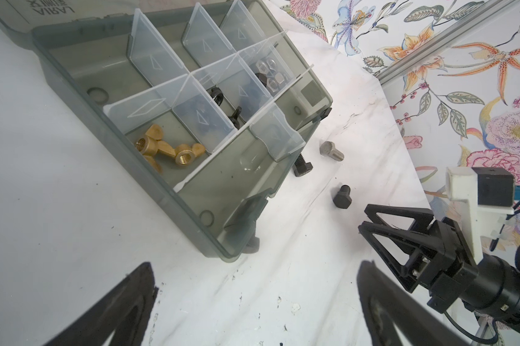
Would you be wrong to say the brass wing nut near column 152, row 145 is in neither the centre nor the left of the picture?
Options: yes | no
yes
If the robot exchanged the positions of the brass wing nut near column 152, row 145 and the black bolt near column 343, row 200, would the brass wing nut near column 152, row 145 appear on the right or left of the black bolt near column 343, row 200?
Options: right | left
right
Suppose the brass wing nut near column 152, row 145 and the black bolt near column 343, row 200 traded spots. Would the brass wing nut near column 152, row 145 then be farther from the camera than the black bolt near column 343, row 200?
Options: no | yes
yes
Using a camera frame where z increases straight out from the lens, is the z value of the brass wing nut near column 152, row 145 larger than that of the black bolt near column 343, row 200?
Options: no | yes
no
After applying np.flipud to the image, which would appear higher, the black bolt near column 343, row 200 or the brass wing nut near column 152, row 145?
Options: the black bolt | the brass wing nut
the black bolt
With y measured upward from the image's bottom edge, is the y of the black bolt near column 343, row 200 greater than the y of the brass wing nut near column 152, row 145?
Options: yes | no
no
